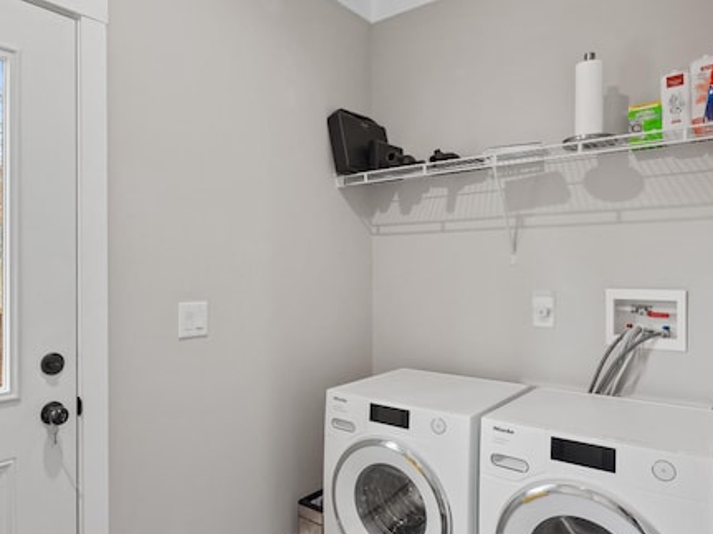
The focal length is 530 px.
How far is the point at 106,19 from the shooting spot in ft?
5.18

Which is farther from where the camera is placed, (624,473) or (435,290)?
(435,290)

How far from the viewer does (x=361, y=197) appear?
8.71 ft

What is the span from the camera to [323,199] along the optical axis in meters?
2.42

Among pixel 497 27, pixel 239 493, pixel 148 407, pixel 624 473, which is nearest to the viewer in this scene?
pixel 624 473

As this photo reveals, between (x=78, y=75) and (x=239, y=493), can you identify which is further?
(x=239, y=493)

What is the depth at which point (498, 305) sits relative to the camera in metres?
2.32

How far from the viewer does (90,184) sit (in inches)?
59.7

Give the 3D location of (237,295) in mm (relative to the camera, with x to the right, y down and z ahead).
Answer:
(-453, 108, 1984)

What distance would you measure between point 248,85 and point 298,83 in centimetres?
30

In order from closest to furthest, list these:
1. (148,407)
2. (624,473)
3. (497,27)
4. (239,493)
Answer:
(624,473) → (148,407) → (239,493) → (497,27)

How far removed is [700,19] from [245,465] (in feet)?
7.44

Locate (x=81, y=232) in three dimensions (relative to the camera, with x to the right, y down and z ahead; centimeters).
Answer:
(-79, -10, 149)

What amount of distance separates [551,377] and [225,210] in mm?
1443

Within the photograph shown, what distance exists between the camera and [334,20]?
2.52 metres

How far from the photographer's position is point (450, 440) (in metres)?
1.69

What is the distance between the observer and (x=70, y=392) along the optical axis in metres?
1.46

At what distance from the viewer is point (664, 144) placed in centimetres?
184

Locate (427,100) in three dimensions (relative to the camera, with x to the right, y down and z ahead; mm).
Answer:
(326, -776, 2570)

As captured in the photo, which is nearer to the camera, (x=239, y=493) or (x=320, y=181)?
(x=239, y=493)

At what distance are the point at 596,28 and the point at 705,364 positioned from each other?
1.30 m

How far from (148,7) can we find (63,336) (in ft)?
3.51

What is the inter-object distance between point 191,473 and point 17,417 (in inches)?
24.9
